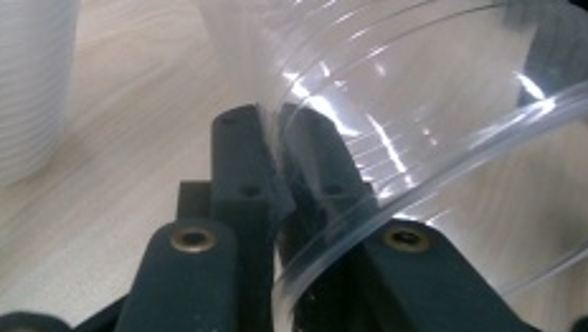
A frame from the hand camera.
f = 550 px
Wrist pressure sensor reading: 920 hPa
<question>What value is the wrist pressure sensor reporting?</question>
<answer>The wrist pressure sensor is reporting 920 hPa.</answer>
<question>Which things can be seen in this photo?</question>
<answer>A dark gripper, a tilted clear plastic cup, what looks like a stack of ridged translucent cups, and a light wood-grain surface are in view.</answer>
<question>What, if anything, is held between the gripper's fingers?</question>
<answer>The gripper is holding the wall of a clear plastic cup.</answer>
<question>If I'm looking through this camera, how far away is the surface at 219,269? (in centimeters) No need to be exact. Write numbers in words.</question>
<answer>seven centimetres</answer>
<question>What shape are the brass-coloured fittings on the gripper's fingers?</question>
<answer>Round rings</answer>
